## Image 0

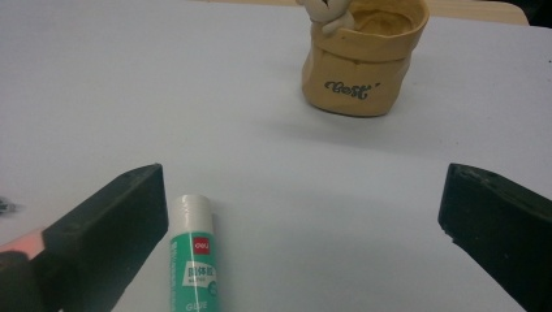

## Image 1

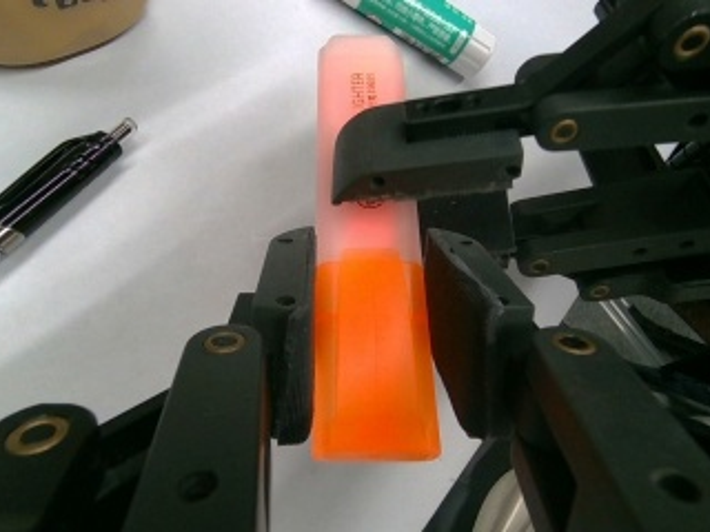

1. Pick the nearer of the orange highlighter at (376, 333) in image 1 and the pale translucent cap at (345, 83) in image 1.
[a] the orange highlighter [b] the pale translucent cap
a
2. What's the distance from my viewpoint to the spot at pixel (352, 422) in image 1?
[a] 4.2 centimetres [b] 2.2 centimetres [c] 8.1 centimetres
c
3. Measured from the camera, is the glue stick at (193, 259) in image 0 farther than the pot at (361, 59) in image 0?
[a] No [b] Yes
a
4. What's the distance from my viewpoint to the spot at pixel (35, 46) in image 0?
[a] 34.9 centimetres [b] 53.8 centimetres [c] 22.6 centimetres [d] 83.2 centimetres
a
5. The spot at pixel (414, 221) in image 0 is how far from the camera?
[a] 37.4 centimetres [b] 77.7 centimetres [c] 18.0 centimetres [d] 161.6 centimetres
c
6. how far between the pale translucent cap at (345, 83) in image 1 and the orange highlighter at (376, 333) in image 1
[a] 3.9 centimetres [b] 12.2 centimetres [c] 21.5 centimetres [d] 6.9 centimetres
d
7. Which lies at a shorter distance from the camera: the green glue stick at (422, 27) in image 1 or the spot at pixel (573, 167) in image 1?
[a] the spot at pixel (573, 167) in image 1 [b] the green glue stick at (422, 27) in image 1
b
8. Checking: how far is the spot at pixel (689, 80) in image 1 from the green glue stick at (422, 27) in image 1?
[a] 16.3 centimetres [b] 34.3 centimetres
a
